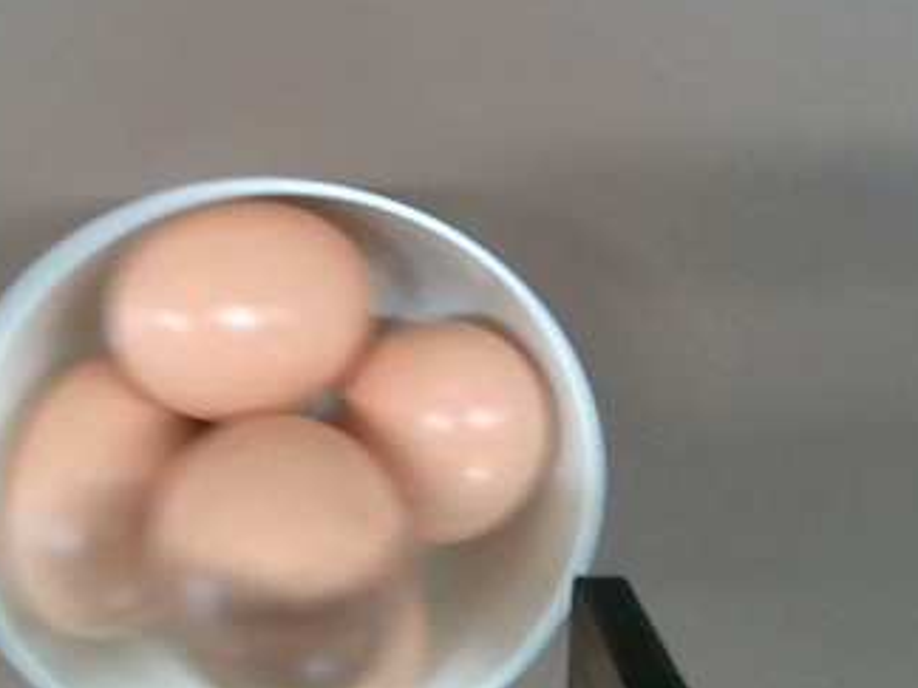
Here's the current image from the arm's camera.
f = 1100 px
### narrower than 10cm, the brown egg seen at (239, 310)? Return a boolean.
true

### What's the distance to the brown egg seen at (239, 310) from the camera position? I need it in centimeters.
Roughly 19.2cm.

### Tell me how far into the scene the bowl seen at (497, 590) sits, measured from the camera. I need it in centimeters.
Its depth is about 21.1cm.

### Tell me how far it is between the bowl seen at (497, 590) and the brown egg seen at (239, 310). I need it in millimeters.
76mm

